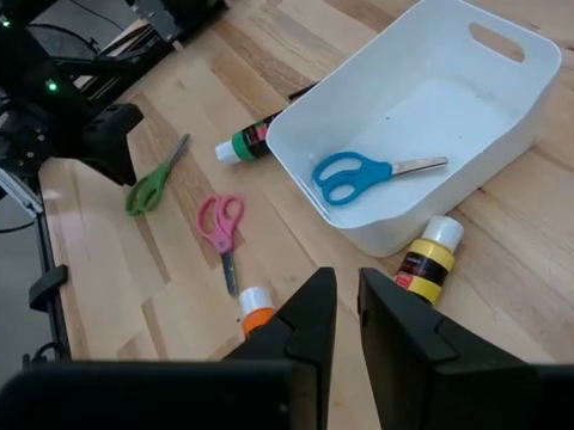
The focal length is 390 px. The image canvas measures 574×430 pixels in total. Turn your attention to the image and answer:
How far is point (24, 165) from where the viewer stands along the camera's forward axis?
1.263 feet

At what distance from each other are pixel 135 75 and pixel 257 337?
0.67 m

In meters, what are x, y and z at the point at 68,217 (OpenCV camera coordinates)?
(-0.302, 0.004, 0.556)

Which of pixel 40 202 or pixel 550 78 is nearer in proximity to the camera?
pixel 550 78

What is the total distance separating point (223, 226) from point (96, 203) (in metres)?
0.23

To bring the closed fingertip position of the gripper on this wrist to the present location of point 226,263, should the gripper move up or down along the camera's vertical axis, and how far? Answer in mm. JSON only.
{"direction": "down", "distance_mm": 29}

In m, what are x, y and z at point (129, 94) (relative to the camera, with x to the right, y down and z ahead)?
(-0.251, -0.193, 0.638)

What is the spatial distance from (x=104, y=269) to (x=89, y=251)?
0.05 metres

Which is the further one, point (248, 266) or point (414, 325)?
point (248, 266)

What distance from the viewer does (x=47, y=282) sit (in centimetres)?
49.5

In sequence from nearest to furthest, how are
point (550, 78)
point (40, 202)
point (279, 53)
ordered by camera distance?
point (550, 78), point (279, 53), point (40, 202)

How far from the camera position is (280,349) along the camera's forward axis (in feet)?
0.20

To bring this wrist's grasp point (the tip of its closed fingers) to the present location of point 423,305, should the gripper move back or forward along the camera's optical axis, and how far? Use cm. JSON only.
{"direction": "back", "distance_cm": 3.0}

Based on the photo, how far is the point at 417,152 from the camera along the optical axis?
0.35 metres

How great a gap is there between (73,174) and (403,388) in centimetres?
64.2

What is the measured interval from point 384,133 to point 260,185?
141 mm

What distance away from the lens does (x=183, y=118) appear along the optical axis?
54.2 cm

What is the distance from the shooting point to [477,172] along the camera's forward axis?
0.29 metres

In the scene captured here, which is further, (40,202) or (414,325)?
(40,202)

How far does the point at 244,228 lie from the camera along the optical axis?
0.41m

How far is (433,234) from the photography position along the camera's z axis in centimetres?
28.0

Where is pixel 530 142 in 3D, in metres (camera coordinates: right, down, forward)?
(0.195, -0.058, 0.298)

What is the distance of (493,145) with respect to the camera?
0.27 meters

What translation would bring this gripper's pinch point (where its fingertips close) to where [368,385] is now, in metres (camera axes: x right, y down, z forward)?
(0.044, 0.108, 0.176)

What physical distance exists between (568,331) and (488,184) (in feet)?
0.41

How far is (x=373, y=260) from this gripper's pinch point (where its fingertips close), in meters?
0.23

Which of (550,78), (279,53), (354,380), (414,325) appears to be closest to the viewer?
(414,325)
